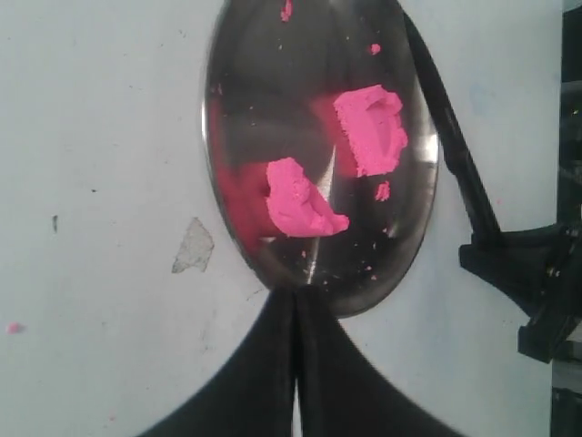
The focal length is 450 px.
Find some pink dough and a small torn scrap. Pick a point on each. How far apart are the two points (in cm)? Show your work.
Pink dough: at (297, 208), depth ≈ 27.3 cm
Small torn scrap: at (196, 246), depth ≈ 25.3 cm
Offset across the image ≈ 6.1 cm
Depth offset = 27.3 - 25.3 = 2.0 cm
Straight-line distance = √(offset across the image² + depth offset²) = √(6.1² + 2.0²) = 6.4 cm
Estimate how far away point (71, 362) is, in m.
0.202
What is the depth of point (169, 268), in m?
0.240
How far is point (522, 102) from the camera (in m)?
0.635
